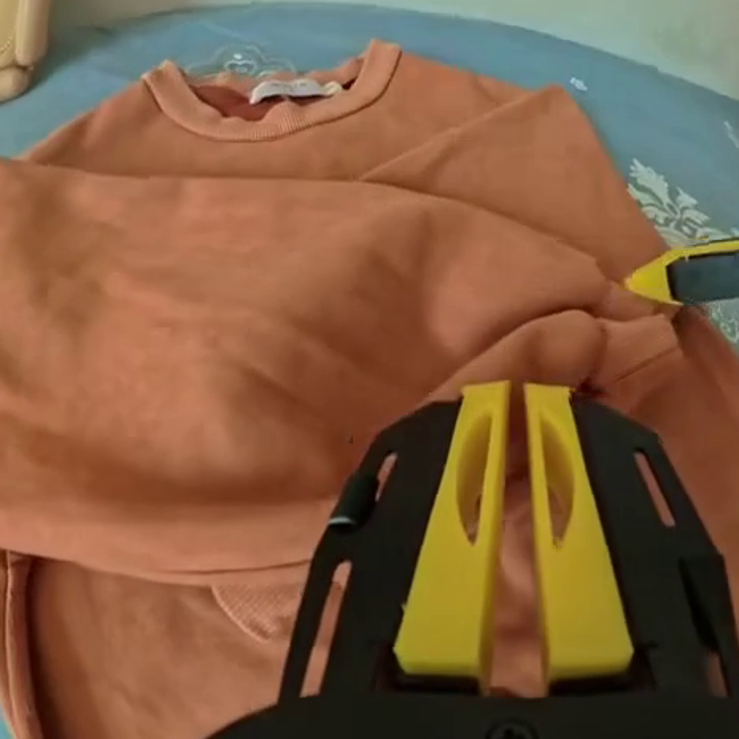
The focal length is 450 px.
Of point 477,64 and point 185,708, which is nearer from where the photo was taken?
point 185,708

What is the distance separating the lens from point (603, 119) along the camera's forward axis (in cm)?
47.7

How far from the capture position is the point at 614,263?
1.088ft

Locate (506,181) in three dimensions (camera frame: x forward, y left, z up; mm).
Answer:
(369, -114, 171)

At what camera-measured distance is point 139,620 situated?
21.0 cm

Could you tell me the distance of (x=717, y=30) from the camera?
1.803 ft

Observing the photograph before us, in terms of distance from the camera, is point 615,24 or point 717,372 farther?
point 615,24

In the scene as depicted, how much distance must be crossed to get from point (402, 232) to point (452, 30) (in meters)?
0.438

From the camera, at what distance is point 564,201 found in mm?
370

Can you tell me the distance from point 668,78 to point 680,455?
2.627 ft

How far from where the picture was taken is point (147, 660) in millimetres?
201

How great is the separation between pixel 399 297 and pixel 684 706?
0.830ft

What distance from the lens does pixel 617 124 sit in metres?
0.483

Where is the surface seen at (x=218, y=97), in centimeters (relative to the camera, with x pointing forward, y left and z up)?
(36.9, 15.3, 24.3)

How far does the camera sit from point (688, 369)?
30.9 centimetres

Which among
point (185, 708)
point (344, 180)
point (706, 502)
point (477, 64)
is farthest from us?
point (477, 64)

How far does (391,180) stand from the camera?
34.4 centimetres

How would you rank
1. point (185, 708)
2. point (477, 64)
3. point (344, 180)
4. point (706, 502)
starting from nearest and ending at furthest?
1. point (185, 708)
2. point (706, 502)
3. point (344, 180)
4. point (477, 64)

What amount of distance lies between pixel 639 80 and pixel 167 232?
29.68 inches

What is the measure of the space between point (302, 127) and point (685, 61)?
0.835m

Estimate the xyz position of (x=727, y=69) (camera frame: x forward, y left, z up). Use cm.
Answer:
(64.0, -71.8, 71.0)

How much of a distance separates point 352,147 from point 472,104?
145 millimetres

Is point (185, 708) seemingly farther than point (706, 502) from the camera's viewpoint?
No
